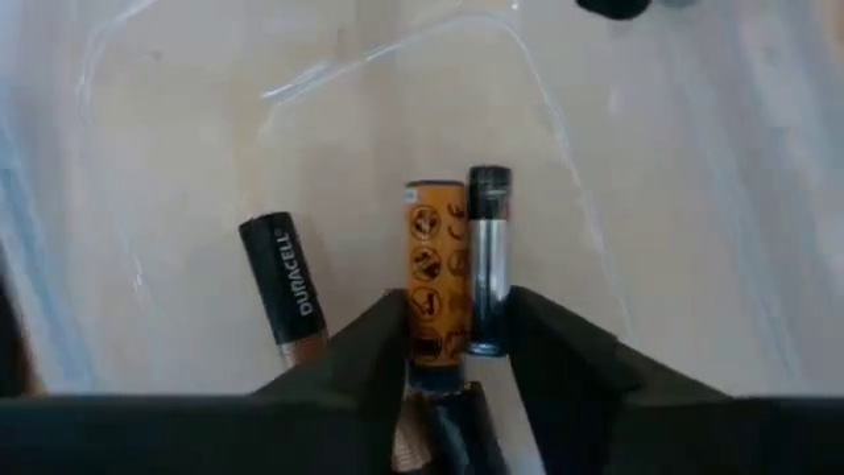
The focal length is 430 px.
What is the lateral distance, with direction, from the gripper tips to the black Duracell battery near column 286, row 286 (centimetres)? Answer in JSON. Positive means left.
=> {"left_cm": 4.5}
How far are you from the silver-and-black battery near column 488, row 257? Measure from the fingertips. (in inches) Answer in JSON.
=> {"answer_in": 0.7}
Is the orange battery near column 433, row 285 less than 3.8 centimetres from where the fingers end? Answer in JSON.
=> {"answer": true}
